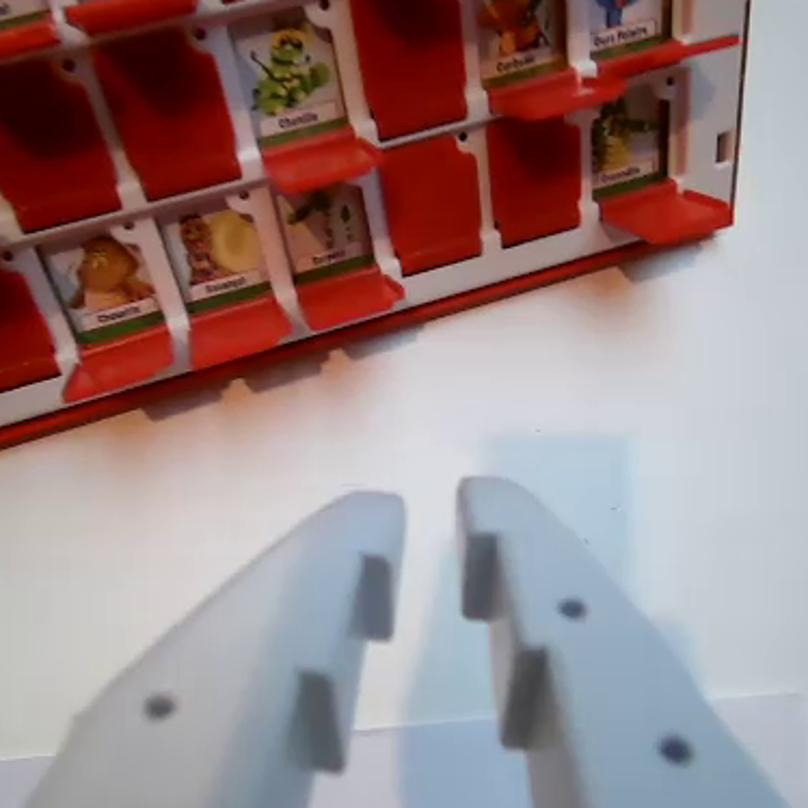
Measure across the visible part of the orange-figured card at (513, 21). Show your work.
Real size: about 2.5 cm
Endpoints: (478, 23), (566, 19)
Apparent size = sqrt((566 - 478)^2 + (23 - 19)^2) = 88 px
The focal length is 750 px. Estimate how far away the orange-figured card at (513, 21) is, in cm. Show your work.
Depth = focal length * real size / apparent size = 750 * 2.5 / 88 = 21.3 cm
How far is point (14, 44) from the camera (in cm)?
16.5
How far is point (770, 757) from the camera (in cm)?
21.0
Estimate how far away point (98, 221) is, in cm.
19.3
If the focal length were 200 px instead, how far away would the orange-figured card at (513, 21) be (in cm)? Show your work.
Depth = focal length * real size / apparent size = 200 * 2.5 / 88 = 5.7 cm
